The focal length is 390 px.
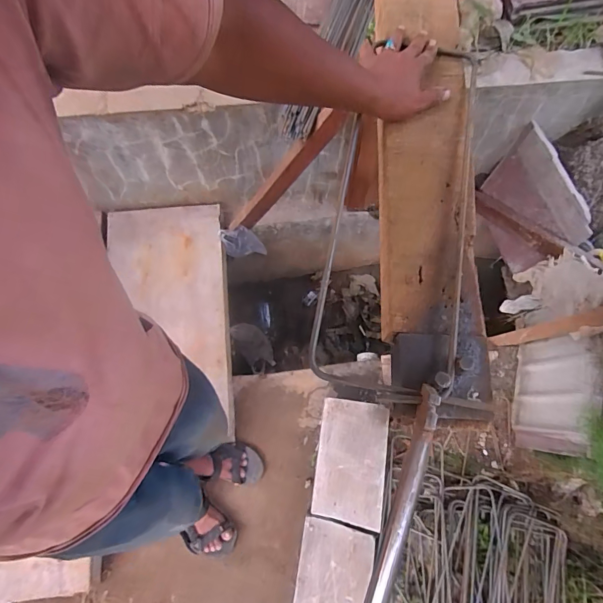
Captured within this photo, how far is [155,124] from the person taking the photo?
106.2 cm

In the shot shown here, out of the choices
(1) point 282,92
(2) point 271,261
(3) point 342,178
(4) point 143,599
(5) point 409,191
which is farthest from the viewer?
(2) point 271,261

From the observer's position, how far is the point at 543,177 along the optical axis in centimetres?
116.3

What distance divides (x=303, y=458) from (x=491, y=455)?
56.5 cm

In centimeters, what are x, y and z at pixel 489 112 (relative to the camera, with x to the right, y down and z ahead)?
(55.2, -55.4, 115.6)

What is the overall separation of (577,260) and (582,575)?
77.1 cm

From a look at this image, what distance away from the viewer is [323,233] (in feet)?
5.196

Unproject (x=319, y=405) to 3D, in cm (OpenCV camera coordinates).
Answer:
(5.8, 33.3, 126.4)

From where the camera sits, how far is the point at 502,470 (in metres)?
1.117

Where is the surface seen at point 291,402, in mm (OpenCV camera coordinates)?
(-31, 327, 1275)

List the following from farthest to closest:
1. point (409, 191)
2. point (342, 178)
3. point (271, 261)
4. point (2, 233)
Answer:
point (271, 261)
point (342, 178)
point (409, 191)
point (2, 233)

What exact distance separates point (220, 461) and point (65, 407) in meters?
0.979

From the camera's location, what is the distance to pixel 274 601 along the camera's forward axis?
3.536 feet

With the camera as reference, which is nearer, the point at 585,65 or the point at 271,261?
the point at 585,65

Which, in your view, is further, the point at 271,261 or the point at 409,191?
the point at 271,261

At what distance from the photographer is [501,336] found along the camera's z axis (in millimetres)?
1230

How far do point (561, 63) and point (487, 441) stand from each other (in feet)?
3.609

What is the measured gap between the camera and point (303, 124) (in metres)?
1.013

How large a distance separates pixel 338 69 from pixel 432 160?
174mm

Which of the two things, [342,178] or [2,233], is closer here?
[2,233]

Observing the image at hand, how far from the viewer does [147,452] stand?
1.868ft

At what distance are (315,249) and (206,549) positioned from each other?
1144 mm

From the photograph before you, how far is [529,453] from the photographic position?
3.656 feet
